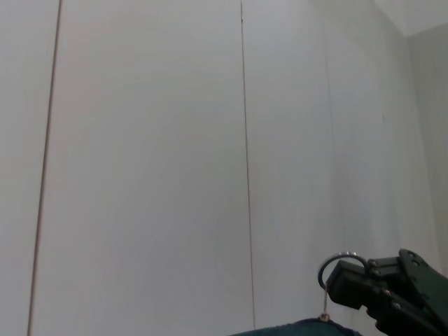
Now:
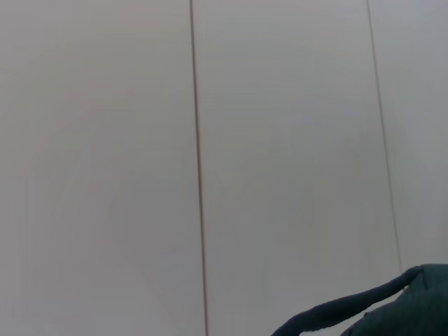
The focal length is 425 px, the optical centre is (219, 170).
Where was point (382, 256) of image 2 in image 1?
[233, 317]
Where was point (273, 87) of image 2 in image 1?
[135, 137]
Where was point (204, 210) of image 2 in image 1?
[36, 264]
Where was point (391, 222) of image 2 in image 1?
[245, 282]
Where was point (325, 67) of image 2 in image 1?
[193, 125]
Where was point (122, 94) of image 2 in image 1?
out of view
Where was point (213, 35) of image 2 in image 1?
[73, 77]
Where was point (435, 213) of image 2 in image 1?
[288, 275]
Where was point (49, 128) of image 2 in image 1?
out of view
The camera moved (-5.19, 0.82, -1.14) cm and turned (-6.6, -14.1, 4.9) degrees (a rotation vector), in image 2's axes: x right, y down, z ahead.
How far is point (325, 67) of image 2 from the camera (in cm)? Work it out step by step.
Same point in image 1: (193, 125)
Lens distortion: small
Without the rotation = (193, 125) rotated by (6.6, 14.1, -4.9) degrees = (293, 71)
Disparity in x = 293 - 325 = -32 px
Pixels from centre = 293 - 219 = 74 px
Depth = (focal length * move right - pixels from centre * move ahead) / disparity = (425 * (-5.19) - 74 * (-1.14)) / (-32) = (-2205.75 - (-84.36)) / (-32) = -2121.39 / (-32) = 66.3 cm
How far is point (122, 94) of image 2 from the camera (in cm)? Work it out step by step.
Same point in image 1: out of view, so can't triangulate
Depth by eye: about 47.8 cm
